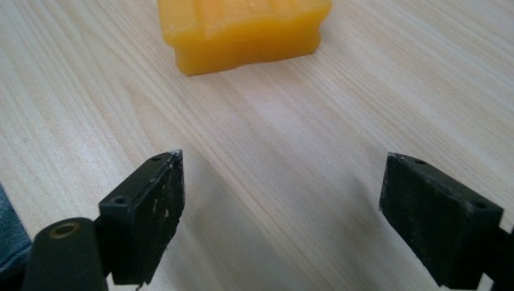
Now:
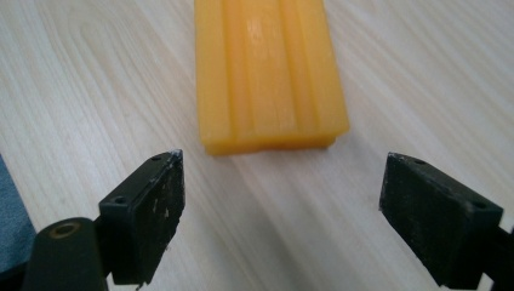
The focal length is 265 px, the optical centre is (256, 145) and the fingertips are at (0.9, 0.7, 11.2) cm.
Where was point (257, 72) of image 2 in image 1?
out of view
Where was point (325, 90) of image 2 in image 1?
out of view
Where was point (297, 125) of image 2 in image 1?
[271, 7]
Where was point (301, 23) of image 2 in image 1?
out of view
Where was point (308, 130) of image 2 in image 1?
[284, 11]
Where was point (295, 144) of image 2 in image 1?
[275, 45]
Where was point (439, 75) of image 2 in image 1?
out of view
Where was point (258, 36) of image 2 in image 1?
out of view
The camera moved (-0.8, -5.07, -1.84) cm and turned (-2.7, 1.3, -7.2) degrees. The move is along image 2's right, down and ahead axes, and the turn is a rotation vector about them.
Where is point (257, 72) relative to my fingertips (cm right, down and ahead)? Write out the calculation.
Match in image 1: out of view, so can't triangulate
Estimated depth ≈ 13.1 cm
Right of the camera = (x - centre x) * depth / focal length = (257 - 256) * 13.1 / 265 = 0.0 cm
Down from the camera = (y - centre y) * depth / focal length = (72 - 145) * 13.1 / 265 = -3.6 cm
Offset = (right, down, depth) - fingertips = (0.0, -3.6, 13.1) - (0.9, 0.7, 11.2) = (-0.9, -4.3, 1.9) cm
If I closed now, would that point be between the fingertips? no
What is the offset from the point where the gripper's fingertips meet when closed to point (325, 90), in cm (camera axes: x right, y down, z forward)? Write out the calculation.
Match in image 1: out of view, so can't triangulate
Estimated depth ≈ 13.0 cm
Right of the camera = (x - centre x) * depth / focal length = (325 - 256) * 13.0 / 265 = 3.4 cm
Down from the camera = (y - centre y) * depth / focal length = (90 - 145) * 13.0 / 265 = -2.7 cm
Offset = (right, down, depth) - fingertips = (3.4, -2.7, 13.0) - (0.9, 0.7, 11.2) = (2.5, -3.4, 1.8) cm
If I closed now, would that point be between the fingertips? no
